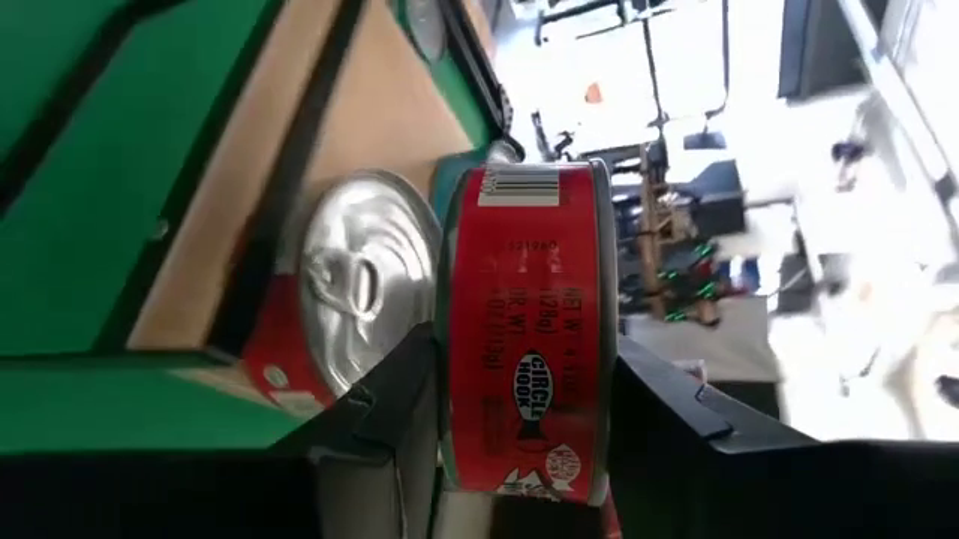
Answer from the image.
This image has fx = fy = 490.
The red-labelled tin width?
Answer: About 0.031 meters
The red-labelled tin length?
Answer: About 0.067 meters
The red-labelled tin — depth?
Answer: About 0.088 meters
